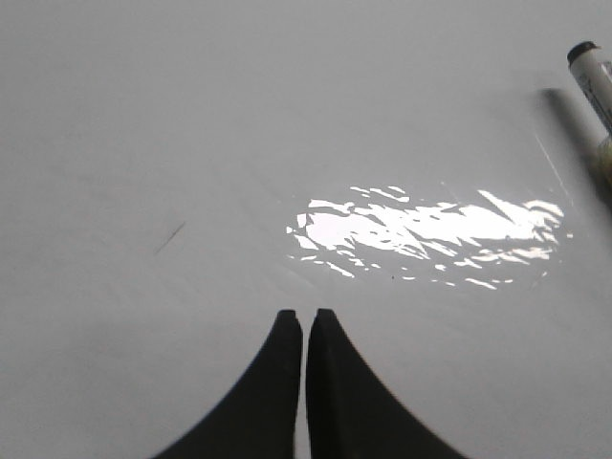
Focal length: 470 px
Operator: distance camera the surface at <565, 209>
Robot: 0.22 m
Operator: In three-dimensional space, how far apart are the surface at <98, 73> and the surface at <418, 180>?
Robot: 0.16 m
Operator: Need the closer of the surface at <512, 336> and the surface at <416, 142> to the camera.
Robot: the surface at <512, 336>
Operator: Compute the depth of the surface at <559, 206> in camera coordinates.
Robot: 0.22 m
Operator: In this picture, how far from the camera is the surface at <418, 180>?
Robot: 0.22 m
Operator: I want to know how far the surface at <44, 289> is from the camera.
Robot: 0.18 m
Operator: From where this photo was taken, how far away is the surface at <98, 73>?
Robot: 0.23 m
